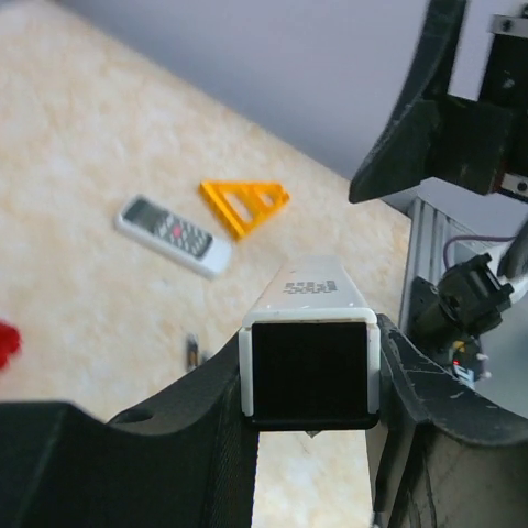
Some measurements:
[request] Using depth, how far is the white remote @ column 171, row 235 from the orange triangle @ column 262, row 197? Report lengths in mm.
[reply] Looks like 171 mm.
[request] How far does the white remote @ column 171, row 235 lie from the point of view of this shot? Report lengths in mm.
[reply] 557 mm or so.
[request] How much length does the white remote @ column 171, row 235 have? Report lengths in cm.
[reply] Somewhere around 13.5 cm.
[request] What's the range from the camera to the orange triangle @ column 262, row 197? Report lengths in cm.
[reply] It's about 68.7 cm away.
